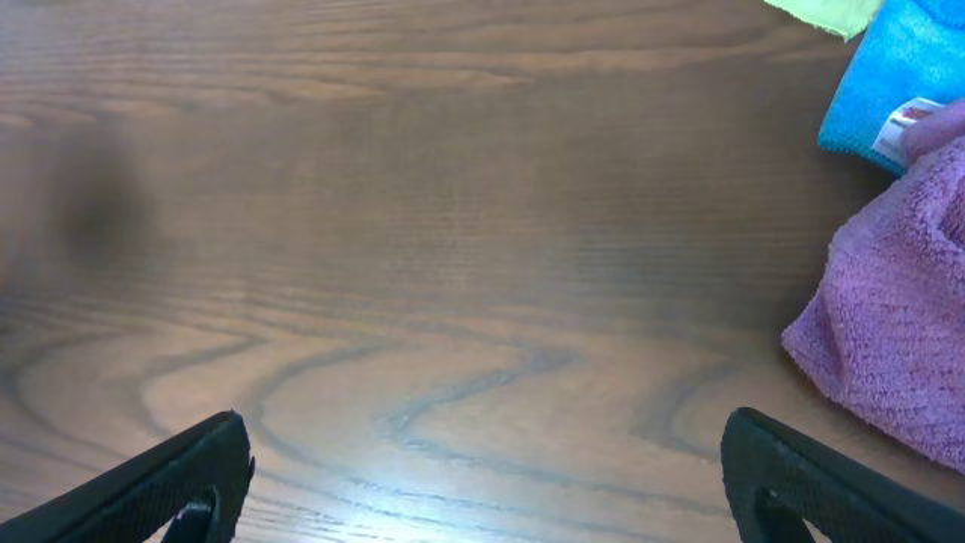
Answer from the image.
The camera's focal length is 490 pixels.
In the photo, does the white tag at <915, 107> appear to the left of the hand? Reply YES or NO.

NO

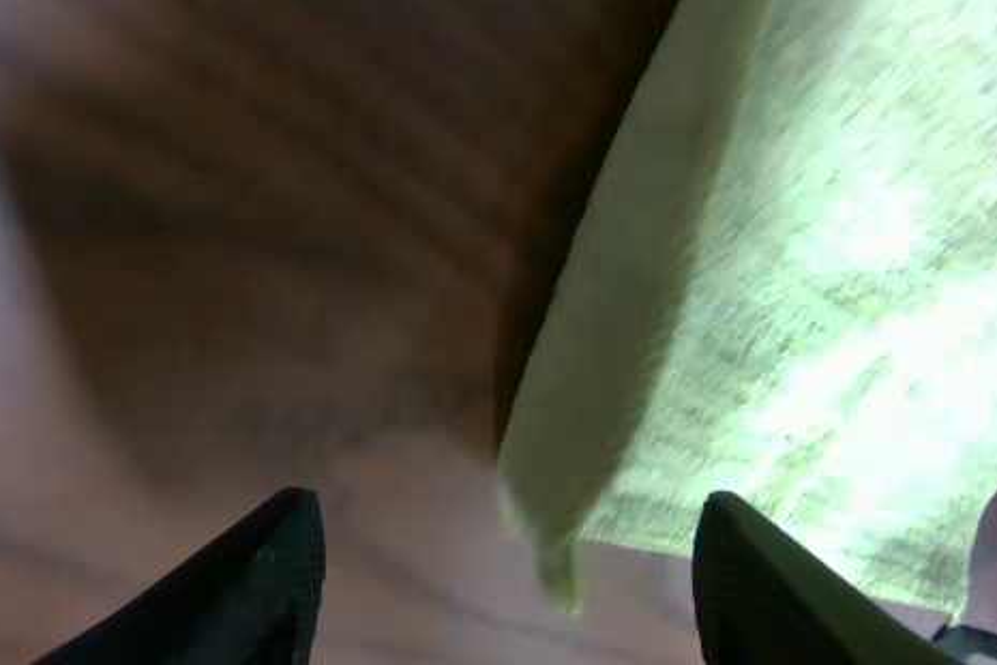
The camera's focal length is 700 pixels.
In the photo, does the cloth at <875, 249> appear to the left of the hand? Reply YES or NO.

NO

